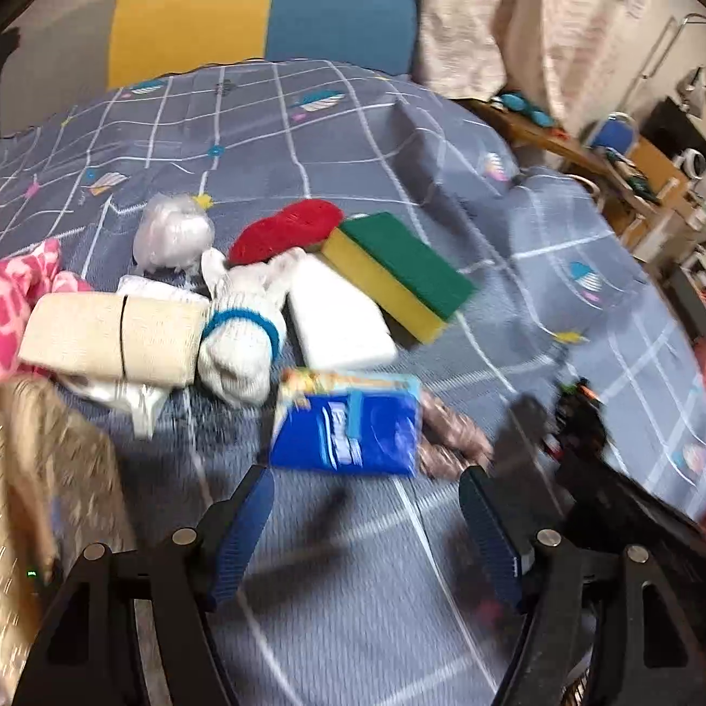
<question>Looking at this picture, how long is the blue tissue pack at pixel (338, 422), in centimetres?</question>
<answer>7.3 cm.</answer>
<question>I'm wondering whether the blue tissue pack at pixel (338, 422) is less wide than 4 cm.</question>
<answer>Nope.</answer>
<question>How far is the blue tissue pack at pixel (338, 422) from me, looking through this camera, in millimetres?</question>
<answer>163 mm.</answer>
